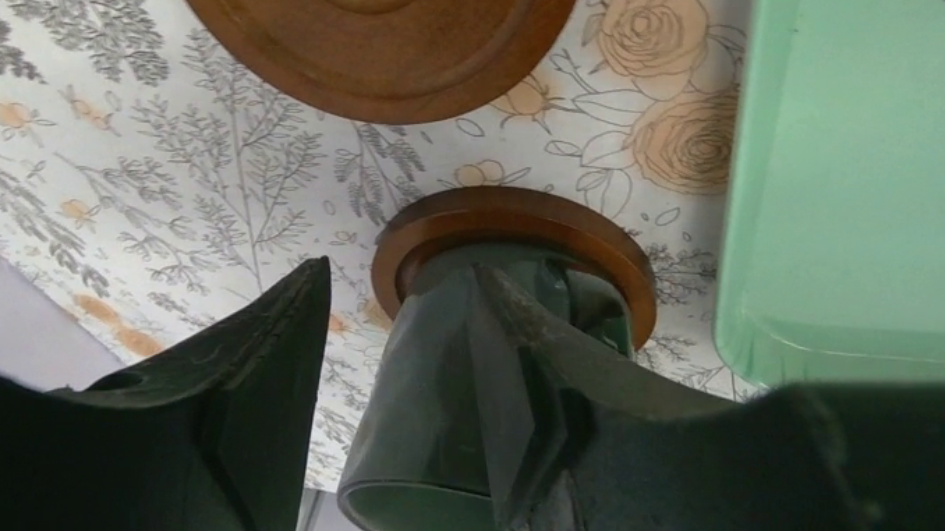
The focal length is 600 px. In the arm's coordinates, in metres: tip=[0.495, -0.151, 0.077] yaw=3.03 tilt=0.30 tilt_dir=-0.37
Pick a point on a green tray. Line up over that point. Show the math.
Green tray: pixel (856, 276)
Spot straight below the gripper: (454, 131)
Gap right in the image ≈ 0.132 m
Gap up in the image ≈ -0.029 m
Image right, in the arm's axes = (cos(yaw), sin(yaw)) = (cos(3.03), sin(3.03)) = (-0.994, 0.111)
Image up, in the arm's axes = (-sin(yaw), cos(yaw)) = (-0.111, -0.994)
Move = gap right · image right + gap up · image up = 0.132 · (-0.994, 0.111) + (-0.029) · (-0.111, -0.994) = (-0.128, 0.043) m
Goal = tip + move = (0.495, -0.151) + (-0.128, 0.043) = (0.367, -0.108) m
Distance to move = √((-0.128)² + 0.043²) = 0.135 m
Lined up before moving (within 0.02 m)? 0.135 ≥ 0.02, so no
